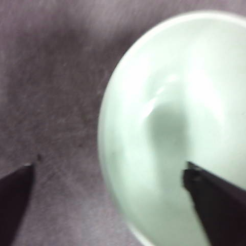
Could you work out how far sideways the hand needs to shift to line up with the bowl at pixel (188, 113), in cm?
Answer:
6.2 to the right
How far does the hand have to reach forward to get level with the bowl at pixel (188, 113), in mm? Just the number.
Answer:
60
